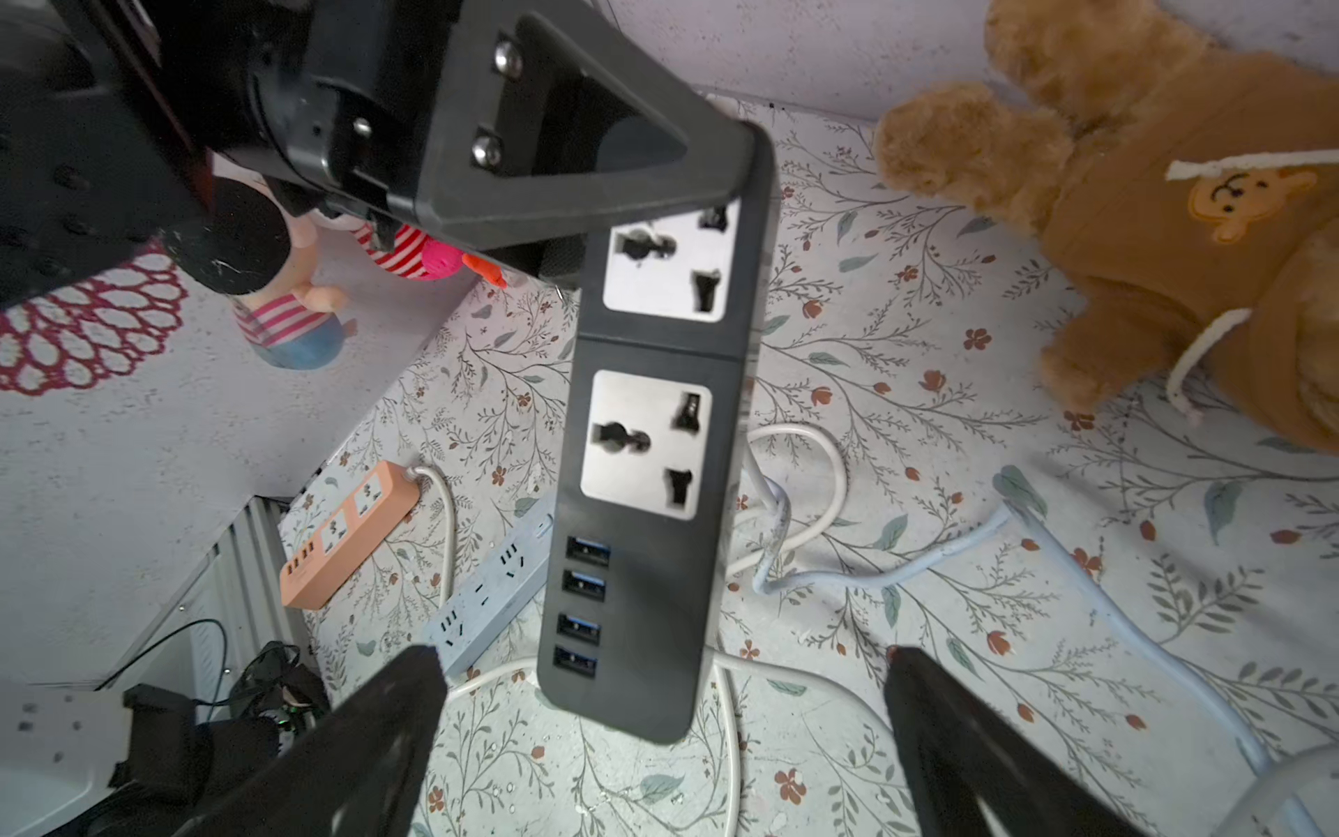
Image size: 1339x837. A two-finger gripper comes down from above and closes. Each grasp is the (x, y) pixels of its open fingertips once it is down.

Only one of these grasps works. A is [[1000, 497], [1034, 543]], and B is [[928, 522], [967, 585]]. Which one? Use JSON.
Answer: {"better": "B", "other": "misses"}

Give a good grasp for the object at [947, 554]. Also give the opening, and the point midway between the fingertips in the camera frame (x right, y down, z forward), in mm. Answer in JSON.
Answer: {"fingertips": [[931, 529], [962, 577]], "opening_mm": 29, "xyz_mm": [172, 81, 285]}

